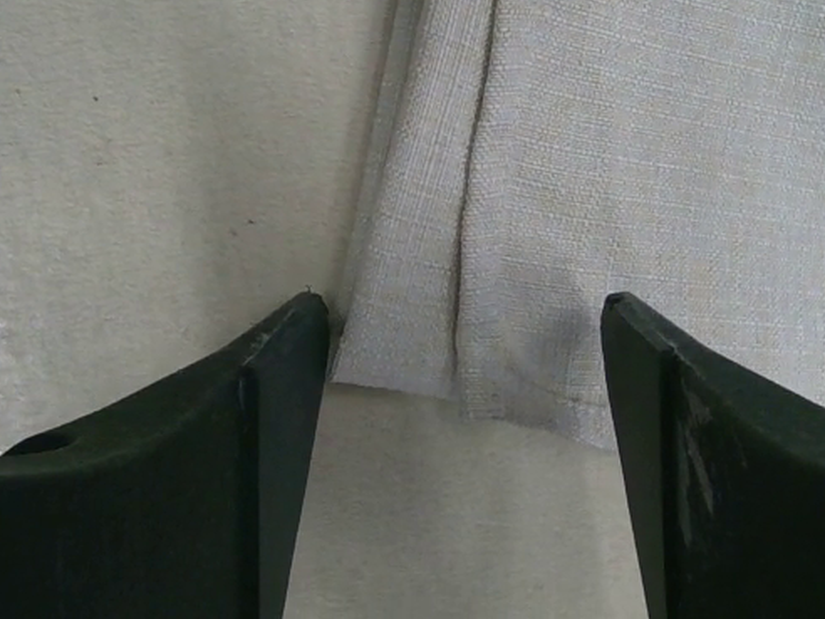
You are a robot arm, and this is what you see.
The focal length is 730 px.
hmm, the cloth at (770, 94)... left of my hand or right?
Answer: right
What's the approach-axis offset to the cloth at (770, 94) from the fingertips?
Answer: about 49 mm
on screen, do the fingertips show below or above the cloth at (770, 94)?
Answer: below
